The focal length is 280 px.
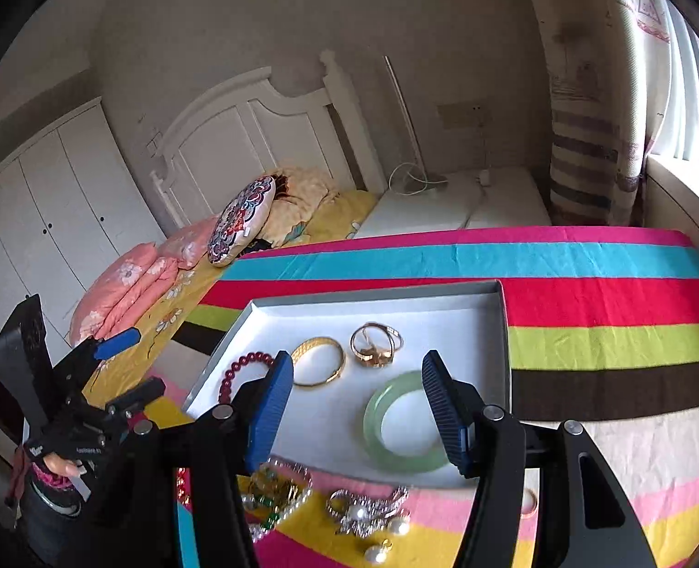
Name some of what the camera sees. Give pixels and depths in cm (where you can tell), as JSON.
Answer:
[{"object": "white tray", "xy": [465, 306], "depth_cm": 24.5}, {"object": "silver pearl brooch", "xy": [369, 508], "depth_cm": 14.0}, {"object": "gold bangle", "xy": [319, 362]}, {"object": "green jade bangle", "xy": [403, 424]}, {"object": "dark red bead bracelet", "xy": [236, 375]}]

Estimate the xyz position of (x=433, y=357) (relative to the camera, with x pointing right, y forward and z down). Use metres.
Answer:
(0.034, 0.108, 0.030)

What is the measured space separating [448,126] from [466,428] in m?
0.981

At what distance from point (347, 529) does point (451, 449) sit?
13.0cm

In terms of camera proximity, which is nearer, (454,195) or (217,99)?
(454,195)

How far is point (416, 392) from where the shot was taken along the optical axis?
0.665 feet

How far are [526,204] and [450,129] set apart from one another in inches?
15.59

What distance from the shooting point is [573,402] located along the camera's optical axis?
0.469 ft

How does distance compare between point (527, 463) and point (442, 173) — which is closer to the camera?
point (527, 463)

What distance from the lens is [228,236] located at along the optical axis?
864mm

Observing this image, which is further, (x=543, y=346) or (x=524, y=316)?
(x=524, y=316)

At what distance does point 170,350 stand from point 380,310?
36.0 centimetres

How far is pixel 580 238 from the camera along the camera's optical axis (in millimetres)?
256

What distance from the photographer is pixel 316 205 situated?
3.285 feet

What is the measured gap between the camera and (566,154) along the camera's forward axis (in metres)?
0.457

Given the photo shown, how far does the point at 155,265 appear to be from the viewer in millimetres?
1118

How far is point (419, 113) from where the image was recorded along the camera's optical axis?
0.817 m

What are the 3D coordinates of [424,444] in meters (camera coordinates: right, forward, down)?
(0.051, 0.169, 0.111)
